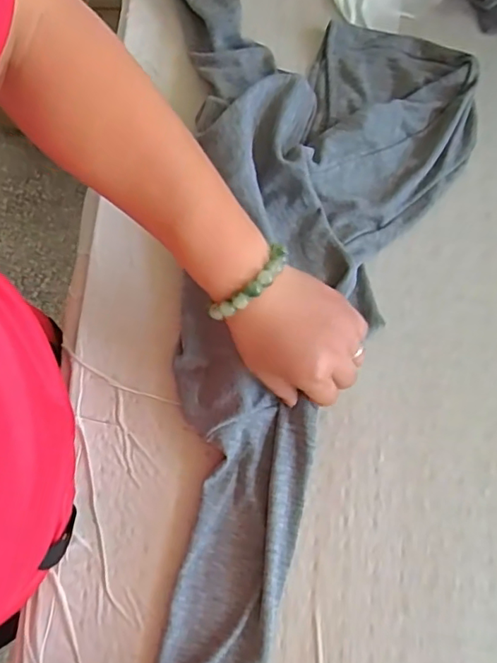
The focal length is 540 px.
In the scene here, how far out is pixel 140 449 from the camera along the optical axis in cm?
48.6

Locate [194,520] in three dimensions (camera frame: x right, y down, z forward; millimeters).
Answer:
(-47, 164, 464)

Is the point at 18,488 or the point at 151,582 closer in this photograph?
the point at 18,488

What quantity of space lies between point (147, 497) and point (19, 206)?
3.982 ft

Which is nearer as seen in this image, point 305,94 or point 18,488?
point 18,488

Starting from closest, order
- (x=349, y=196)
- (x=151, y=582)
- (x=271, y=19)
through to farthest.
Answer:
(x=151, y=582), (x=349, y=196), (x=271, y=19)

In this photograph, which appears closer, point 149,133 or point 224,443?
point 149,133

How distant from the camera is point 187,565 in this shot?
45.4cm

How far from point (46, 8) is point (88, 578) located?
428 millimetres

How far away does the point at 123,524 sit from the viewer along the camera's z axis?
1.555ft

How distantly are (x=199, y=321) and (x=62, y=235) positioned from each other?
1.075 metres

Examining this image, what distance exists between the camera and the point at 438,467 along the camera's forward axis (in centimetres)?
49.1

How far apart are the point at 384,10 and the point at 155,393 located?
48.8cm

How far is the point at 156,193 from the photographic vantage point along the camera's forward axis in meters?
0.351

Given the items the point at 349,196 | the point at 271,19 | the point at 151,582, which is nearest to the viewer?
the point at 151,582

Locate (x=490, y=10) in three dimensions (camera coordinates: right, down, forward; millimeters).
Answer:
(259, -344, 597)

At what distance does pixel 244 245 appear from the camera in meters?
0.384

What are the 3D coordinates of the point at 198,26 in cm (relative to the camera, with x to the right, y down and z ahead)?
(-5.4, -32.3, 57.7)

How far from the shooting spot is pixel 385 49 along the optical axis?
0.581 meters

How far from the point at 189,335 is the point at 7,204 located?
117.8 centimetres

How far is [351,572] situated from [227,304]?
25.9 centimetres

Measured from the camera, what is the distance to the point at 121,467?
48.3 cm

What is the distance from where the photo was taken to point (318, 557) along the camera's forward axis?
0.465 metres
